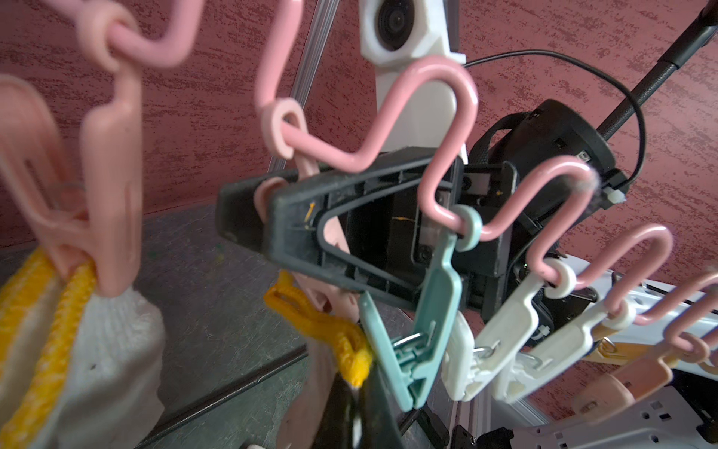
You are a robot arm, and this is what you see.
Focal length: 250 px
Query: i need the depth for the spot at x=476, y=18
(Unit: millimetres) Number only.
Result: 493
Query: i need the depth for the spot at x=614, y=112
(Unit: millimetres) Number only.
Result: 272
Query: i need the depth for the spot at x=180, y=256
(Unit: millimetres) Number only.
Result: 497
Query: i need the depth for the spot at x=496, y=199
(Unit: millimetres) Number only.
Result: 109
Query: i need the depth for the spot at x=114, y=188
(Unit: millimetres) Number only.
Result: 63
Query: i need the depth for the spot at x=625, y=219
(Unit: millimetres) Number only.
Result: 469
